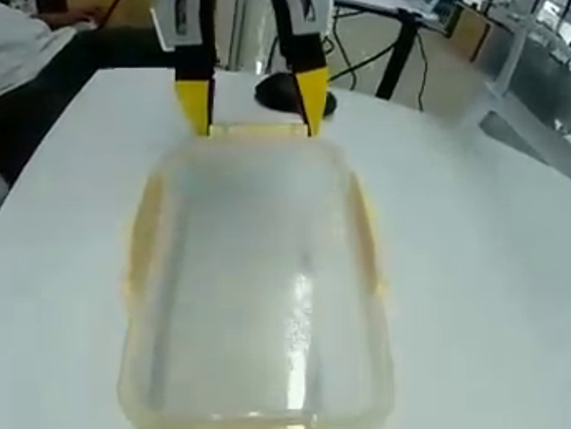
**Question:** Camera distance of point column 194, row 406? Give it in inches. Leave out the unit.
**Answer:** 5.4

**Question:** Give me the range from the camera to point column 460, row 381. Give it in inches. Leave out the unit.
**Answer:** 9.4

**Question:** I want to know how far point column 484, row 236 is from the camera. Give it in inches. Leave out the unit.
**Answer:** 14.3

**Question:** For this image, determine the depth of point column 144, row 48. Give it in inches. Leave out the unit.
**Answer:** 29.0

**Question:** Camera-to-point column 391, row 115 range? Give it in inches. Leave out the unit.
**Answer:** 19.3

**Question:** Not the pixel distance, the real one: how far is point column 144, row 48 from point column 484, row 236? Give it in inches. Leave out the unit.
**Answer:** 31.5

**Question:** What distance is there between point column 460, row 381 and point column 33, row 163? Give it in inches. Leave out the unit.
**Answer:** 18.1

